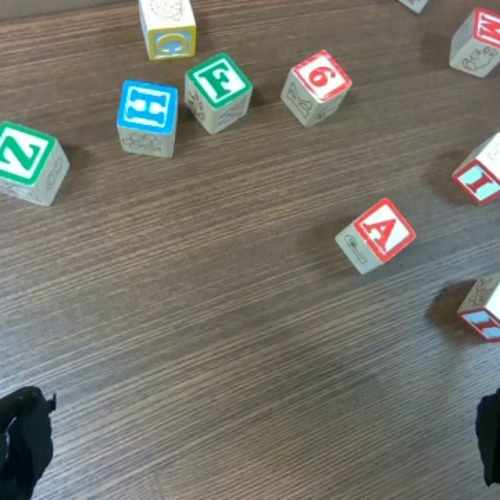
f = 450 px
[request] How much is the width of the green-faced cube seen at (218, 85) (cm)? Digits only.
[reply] 3.9
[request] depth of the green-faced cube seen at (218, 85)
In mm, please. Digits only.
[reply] 258
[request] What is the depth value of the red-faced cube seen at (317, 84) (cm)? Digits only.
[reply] 27.2
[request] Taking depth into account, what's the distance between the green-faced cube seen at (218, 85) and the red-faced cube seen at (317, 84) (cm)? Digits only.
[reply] 6.0
